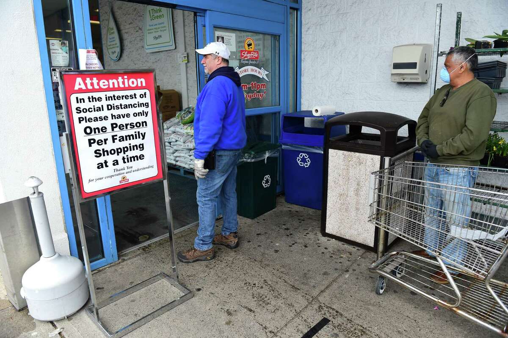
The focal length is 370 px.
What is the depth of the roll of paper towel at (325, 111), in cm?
432.4
